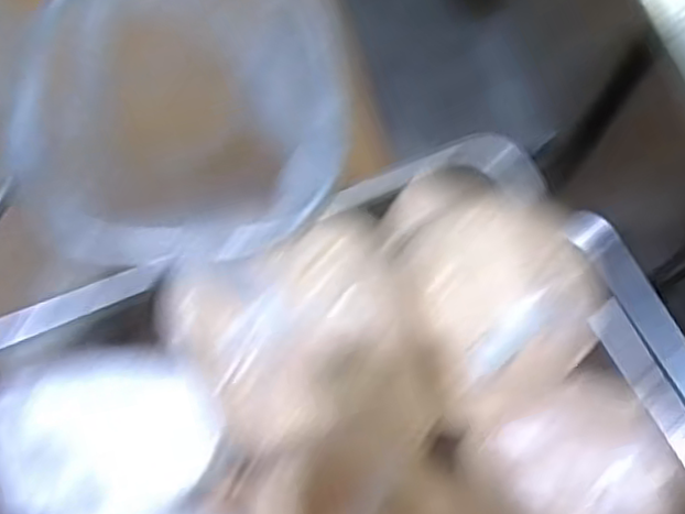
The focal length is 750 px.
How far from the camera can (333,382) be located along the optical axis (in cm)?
66.7

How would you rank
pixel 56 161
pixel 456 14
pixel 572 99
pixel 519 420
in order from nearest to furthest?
1. pixel 56 161
2. pixel 519 420
3. pixel 572 99
4. pixel 456 14

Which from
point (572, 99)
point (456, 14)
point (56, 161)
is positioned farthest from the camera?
point (456, 14)

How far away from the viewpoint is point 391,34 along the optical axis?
169.9 centimetres

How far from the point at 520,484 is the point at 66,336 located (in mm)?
533

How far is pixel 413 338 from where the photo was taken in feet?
2.432

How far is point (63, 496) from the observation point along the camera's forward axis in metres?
0.791

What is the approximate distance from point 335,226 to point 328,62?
0.565 feet

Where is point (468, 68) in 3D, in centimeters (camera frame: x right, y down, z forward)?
(26.1, -39.1, 155.0)

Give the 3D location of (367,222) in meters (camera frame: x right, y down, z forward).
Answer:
(0.027, -0.038, 0.826)

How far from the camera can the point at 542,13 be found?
150.4 centimetres

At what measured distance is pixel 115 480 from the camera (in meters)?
0.816

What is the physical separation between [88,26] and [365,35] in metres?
1.068

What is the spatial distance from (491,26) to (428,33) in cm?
15.6

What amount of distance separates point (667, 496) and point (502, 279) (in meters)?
0.272

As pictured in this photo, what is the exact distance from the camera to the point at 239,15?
2.644 feet

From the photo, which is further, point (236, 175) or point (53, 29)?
point (236, 175)

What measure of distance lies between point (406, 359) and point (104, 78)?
0.418 m

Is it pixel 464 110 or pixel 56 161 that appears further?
pixel 464 110

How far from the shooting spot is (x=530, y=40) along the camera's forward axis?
1.508 meters

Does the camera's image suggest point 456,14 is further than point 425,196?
Yes

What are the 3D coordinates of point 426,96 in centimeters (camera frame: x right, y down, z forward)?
(17.6, -33.7, 156.3)

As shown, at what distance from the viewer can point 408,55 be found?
1.648 m
